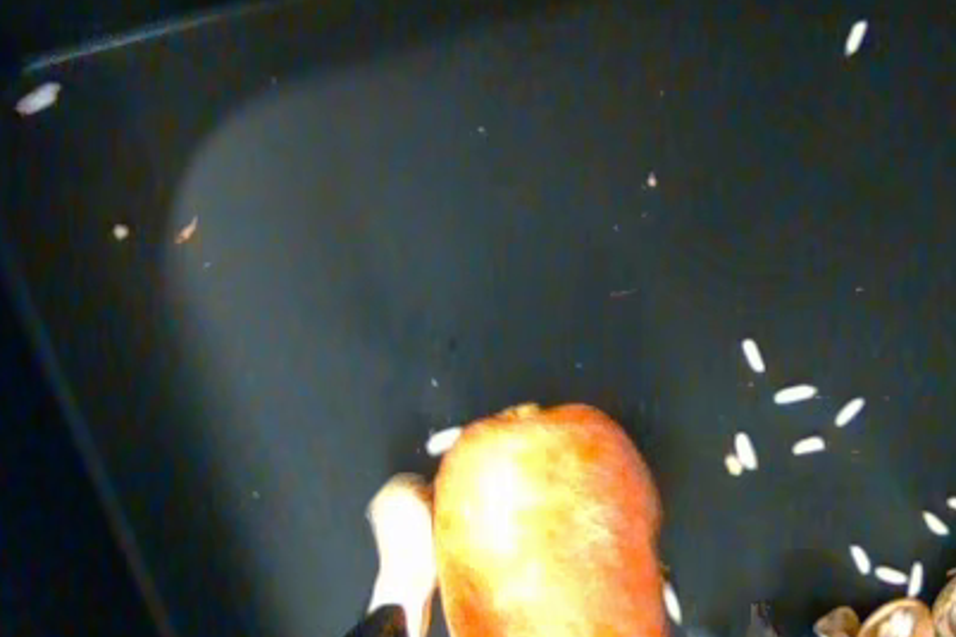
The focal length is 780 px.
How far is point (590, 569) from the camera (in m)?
0.101
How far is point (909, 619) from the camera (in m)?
0.144
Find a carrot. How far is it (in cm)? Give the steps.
Pixel: (535, 583)
Opposite edges: (443, 610), (664, 594)
Size in the image = sqrt((664 - 443)^2 + (610 - 594)^2) = 222 px
Actual size ≈ 3.0 cm
Distance from the camera = focal length * actual size / size in the image = 780 * 3.0 / 222 = 10.5 cm
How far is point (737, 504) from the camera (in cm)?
14.0
